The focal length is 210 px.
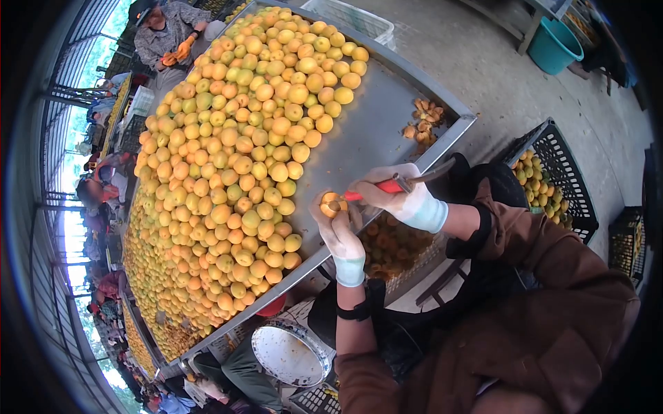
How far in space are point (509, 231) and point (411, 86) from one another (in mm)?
368

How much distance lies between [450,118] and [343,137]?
0.825 feet

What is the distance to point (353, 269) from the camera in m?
0.317

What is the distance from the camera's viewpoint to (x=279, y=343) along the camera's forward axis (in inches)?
28.73

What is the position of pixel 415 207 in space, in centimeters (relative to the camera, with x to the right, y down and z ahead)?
(10.4, 1.4, 26.4)

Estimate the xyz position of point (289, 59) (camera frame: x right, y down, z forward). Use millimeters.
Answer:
(-124, -362, 467)

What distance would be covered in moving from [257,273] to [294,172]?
0.840 ft

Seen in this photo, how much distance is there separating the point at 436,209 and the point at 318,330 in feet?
1.157

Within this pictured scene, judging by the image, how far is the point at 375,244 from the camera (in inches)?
28.47

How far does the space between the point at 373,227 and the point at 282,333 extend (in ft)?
2.012

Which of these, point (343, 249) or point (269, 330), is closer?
point (343, 249)

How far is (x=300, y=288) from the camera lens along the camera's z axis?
0.905 meters

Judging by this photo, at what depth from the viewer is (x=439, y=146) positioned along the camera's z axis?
1.167 feet

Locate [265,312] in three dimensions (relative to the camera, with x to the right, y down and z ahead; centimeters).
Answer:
(-34.4, 56.0, 87.8)

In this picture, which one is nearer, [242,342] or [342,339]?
[342,339]

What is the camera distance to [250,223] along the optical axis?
447mm

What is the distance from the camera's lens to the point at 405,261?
0.667 metres

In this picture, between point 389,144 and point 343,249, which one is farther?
point 389,144

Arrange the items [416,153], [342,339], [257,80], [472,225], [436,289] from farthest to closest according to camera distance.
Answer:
1. [436,289]
2. [257,80]
3. [416,153]
4. [342,339]
5. [472,225]

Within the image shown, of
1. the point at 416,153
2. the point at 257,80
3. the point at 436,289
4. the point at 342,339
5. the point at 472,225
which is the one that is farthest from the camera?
the point at 436,289

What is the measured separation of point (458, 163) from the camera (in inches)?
28.31

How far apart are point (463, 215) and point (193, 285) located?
0.739 meters

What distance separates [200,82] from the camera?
0.422 m
